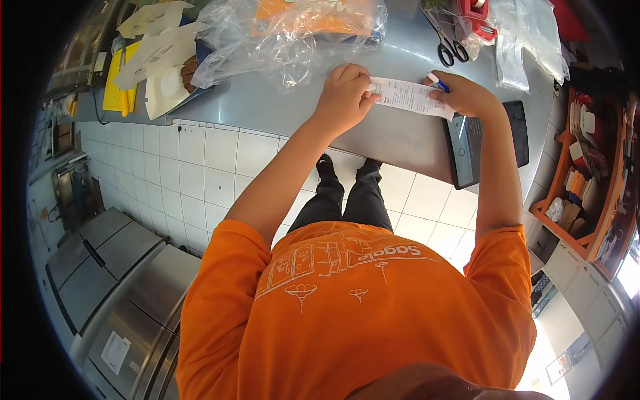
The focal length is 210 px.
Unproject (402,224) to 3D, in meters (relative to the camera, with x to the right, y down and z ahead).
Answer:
(0.440, 0.185, 1.395)

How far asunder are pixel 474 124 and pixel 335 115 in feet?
0.954

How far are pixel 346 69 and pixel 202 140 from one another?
1424 mm

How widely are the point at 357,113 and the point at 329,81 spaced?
0.075m

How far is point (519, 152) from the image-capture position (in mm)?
335

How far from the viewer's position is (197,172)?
1.345 metres

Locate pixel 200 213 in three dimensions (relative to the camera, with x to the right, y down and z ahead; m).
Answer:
(-1.217, 0.126, 1.479)

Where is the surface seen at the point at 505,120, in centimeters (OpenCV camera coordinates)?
(25.4, -12.0, 21.8)

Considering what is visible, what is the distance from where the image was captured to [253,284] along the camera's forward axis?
0.199 meters

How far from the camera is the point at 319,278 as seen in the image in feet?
0.660

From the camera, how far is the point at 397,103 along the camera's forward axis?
335 mm

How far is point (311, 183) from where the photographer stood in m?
1.216

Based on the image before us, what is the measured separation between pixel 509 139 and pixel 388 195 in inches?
44.37

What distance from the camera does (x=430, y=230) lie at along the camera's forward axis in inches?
55.11

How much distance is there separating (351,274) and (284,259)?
7.7 cm

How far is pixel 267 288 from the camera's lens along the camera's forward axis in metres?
0.184

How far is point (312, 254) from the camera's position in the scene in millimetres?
228
